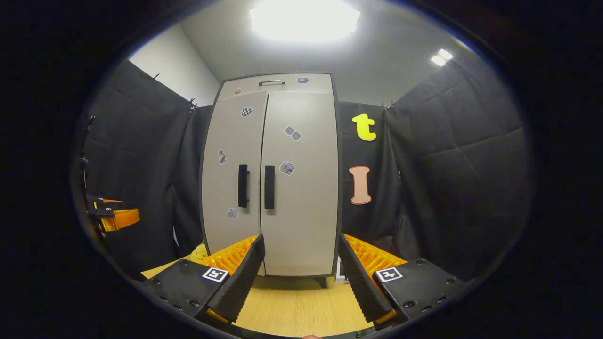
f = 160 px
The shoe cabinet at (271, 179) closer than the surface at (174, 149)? yes
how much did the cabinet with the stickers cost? can't tell from the photo
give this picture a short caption gripper facing a stickered two-door cabinet
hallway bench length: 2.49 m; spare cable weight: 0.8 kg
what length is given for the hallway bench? the hallway bench is given as 2.49 m long.
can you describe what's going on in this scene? a gripper with black and orange fingers is pointed at a pale cabinet with two doors, dark handles and a few stickers. black fabric hangs on both sides, with a yellow letter and a pinkish letter on the right. there's a bright light on the ceiling and a light wood-look surface below.
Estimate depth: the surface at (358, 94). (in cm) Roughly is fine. ~121 cm
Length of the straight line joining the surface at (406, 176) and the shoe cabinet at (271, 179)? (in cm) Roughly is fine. ~98 cm
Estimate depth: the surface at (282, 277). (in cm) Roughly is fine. ~46 cm
